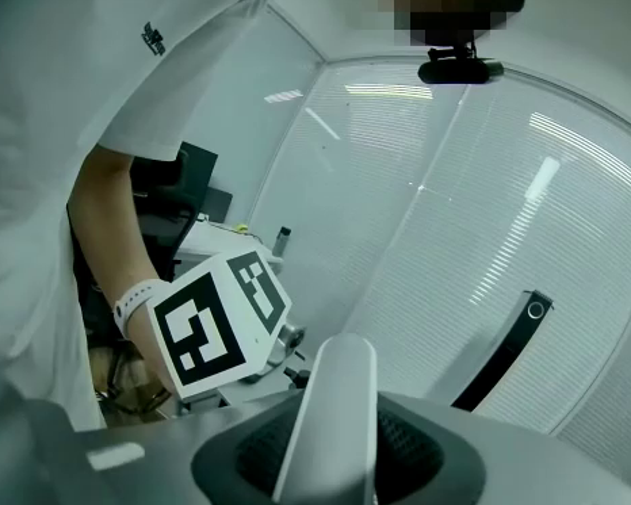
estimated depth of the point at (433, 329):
773 millimeters
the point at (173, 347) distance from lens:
105 millimeters
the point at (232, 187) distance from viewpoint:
1249 millimeters
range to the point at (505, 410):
481 millimeters
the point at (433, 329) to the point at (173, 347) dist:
949 millimeters
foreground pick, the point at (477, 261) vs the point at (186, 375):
The point at (186, 375)
